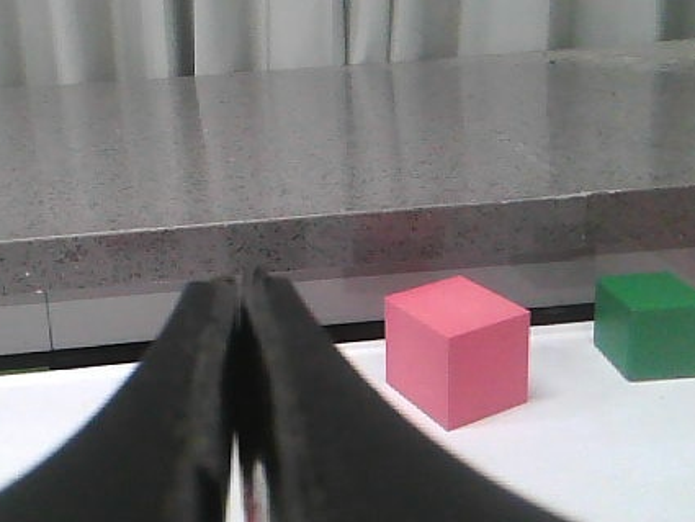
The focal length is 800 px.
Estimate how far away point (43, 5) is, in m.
1.134
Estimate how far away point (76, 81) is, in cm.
114.7
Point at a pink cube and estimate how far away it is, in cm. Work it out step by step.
Location: (455, 336)
Opposite edges: (455, 277), (460, 426)
Size in the image = √((460 − 455)² + (426 − 277)²) = 149 px
True size ≈ 9.0 cm
Distance from the camera = focal length × true size ÷ size in the image = 800 × 9.0 ÷ 149 = 48.3 cm
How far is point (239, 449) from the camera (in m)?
0.109
